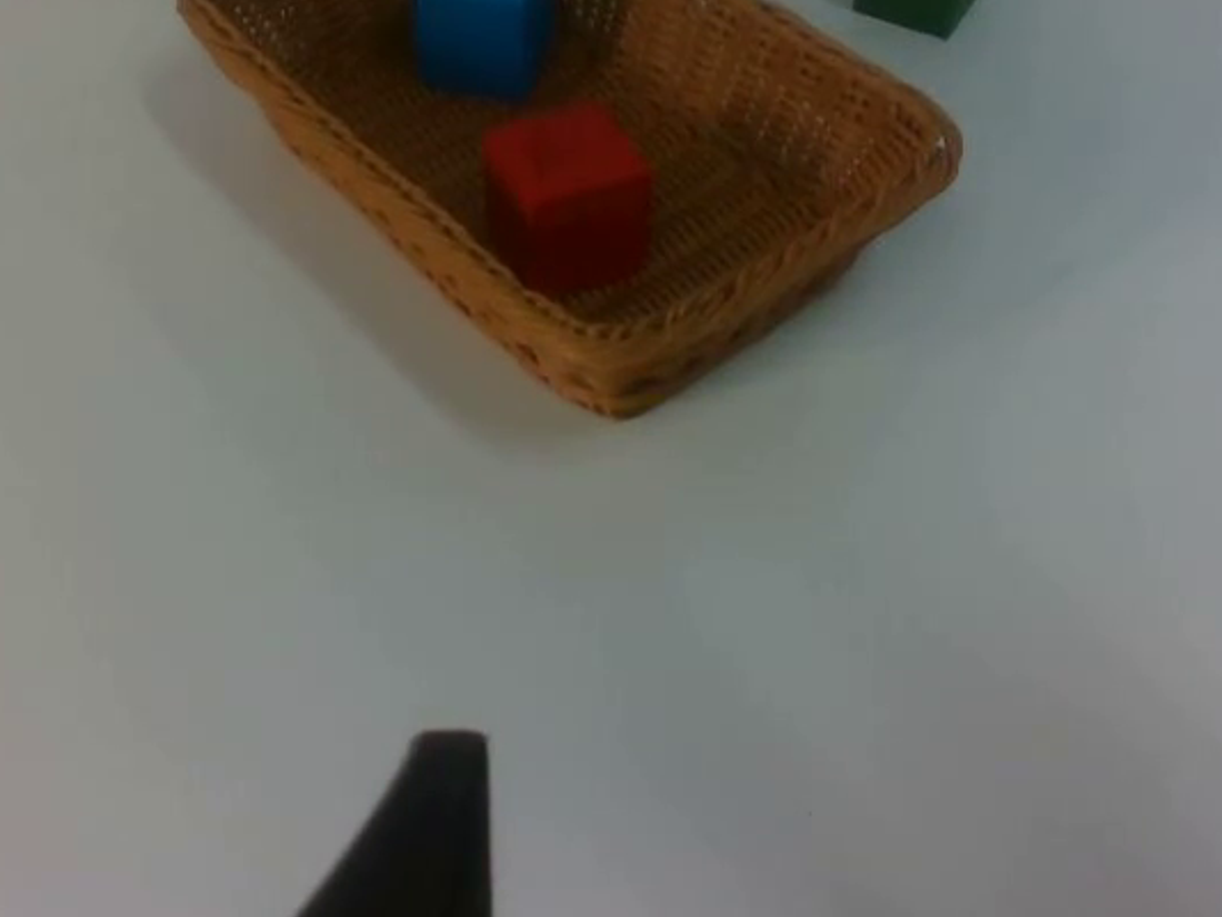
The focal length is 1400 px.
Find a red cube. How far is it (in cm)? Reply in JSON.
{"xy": [567, 173], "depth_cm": 51.5}
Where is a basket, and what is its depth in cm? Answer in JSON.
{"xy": [789, 150], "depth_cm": 58.0}
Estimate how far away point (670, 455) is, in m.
0.51
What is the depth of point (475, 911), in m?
0.10
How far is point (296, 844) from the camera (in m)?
0.41
